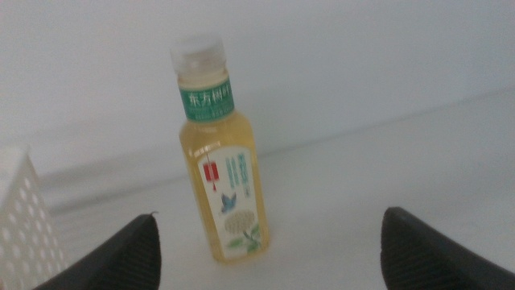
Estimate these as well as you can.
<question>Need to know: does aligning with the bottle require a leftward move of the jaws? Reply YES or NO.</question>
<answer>YES</answer>
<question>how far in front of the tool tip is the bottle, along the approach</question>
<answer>174 mm</answer>
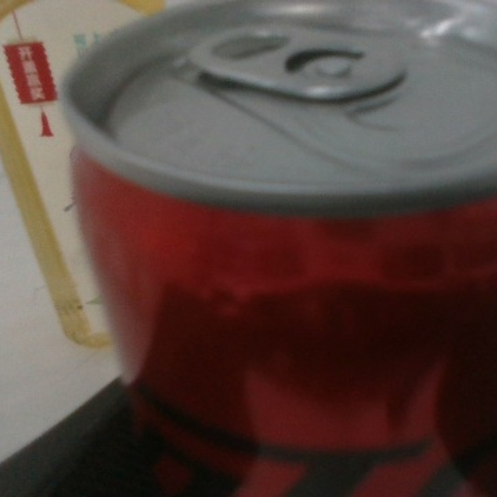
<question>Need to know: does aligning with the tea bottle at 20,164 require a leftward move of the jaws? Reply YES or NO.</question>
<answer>YES</answer>
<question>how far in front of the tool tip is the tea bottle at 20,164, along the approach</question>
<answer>93 mm</answer>
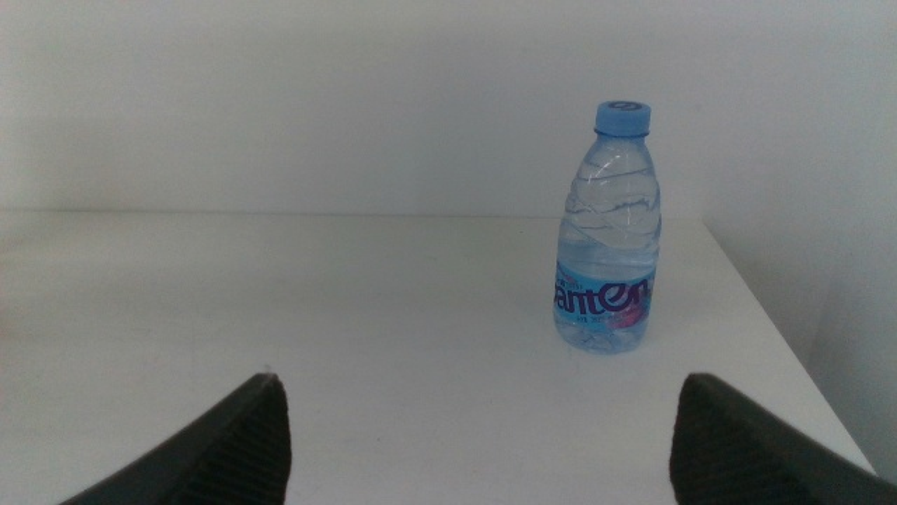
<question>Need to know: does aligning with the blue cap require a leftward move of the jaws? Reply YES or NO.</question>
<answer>NO</answer>
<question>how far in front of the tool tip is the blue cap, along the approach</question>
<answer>282 mm</answer>
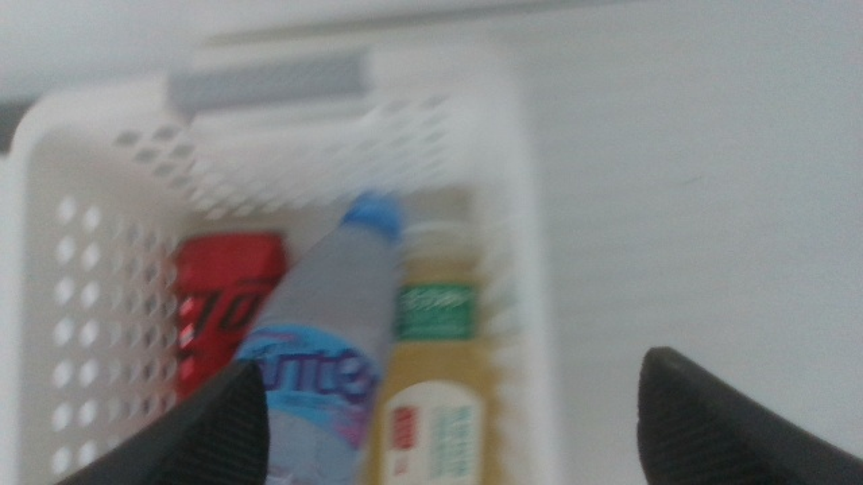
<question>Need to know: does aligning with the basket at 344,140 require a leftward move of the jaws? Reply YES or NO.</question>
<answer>YES</answer>
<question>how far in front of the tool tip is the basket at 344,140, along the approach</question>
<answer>156 mm</answer>
